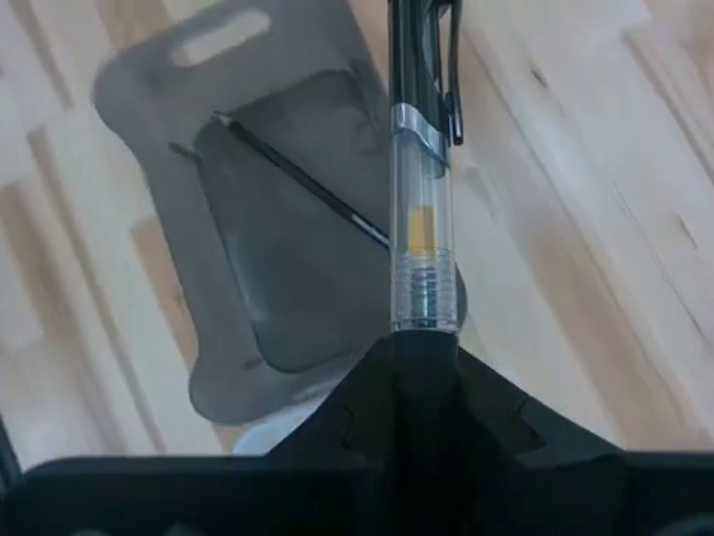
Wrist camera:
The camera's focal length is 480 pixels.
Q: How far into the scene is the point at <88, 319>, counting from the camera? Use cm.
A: 33 cm.
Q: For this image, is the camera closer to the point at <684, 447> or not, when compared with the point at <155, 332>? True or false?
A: True.
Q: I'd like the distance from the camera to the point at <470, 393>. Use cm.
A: 8 cm.
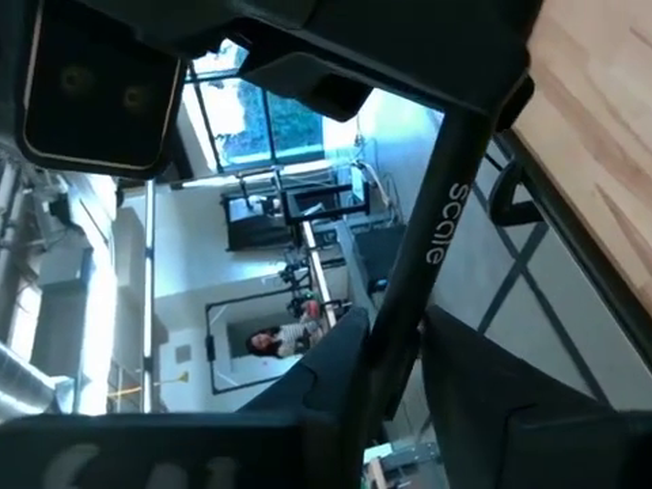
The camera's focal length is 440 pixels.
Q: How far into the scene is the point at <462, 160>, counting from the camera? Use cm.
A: 8 cm.
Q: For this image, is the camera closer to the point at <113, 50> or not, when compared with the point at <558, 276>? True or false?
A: True.
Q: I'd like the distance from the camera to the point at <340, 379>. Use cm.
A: 7 cm.
